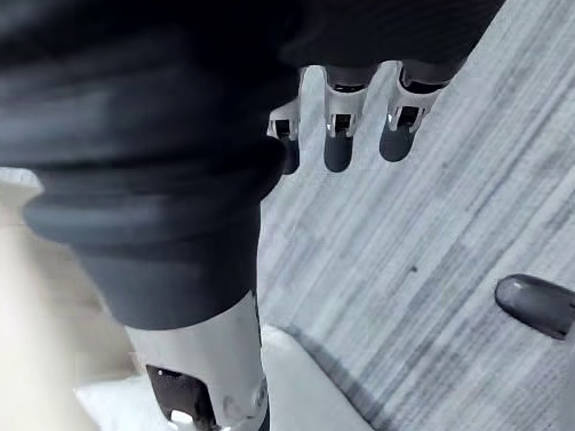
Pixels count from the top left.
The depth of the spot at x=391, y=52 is 7.7 centimetres.
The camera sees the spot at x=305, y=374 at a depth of 62.0 centimetres.
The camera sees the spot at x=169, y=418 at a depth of 6.6 centimetres.
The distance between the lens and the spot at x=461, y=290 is 53.2 centimetres.
